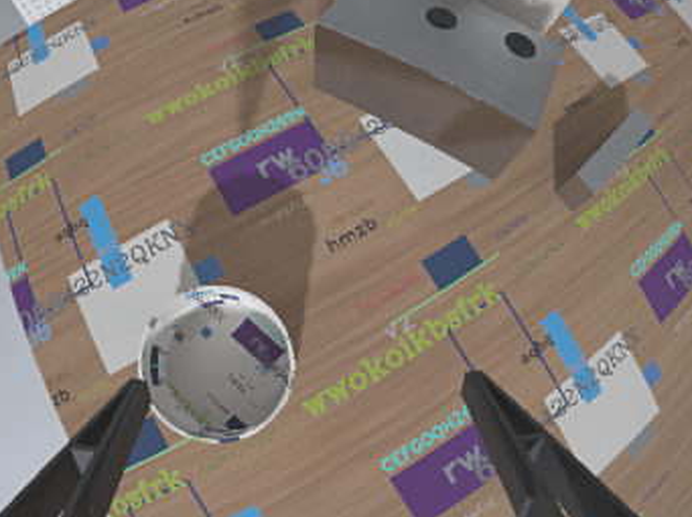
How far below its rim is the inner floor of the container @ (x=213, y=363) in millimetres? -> 28mm.
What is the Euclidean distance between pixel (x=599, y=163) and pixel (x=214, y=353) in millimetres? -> 191mm.
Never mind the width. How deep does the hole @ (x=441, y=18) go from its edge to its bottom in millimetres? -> 10mm.
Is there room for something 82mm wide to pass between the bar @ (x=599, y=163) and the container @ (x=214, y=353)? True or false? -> True.
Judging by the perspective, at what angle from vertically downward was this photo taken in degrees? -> 16 deg.
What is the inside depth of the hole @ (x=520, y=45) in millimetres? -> 10mm.
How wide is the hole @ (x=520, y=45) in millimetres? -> 15mm.
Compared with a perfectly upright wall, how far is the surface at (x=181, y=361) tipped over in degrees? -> 90 deg.
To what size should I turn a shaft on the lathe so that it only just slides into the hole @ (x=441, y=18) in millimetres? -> 14mm.
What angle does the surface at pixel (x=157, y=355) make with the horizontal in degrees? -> 89 deg.
